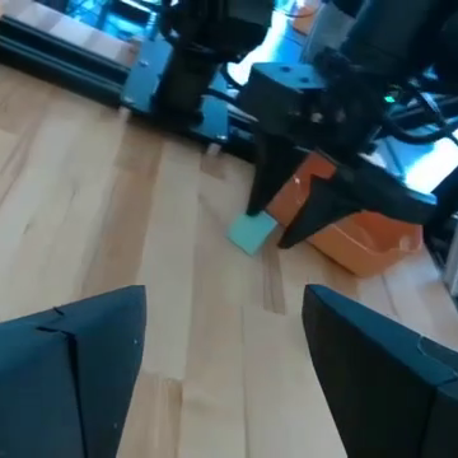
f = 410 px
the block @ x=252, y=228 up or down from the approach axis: down
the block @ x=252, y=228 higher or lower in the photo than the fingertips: higher
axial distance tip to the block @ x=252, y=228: 26.2 centimetres
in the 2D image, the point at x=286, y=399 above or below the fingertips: below
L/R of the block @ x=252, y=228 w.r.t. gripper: right
